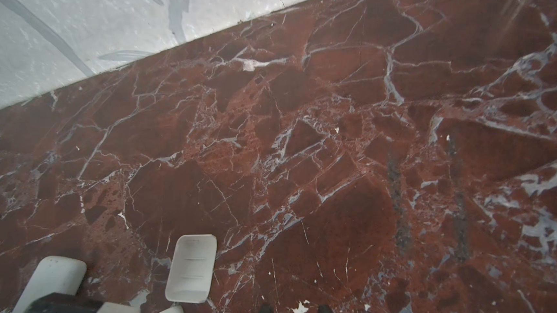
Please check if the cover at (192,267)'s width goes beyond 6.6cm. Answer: no
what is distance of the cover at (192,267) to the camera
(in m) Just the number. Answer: 0.204
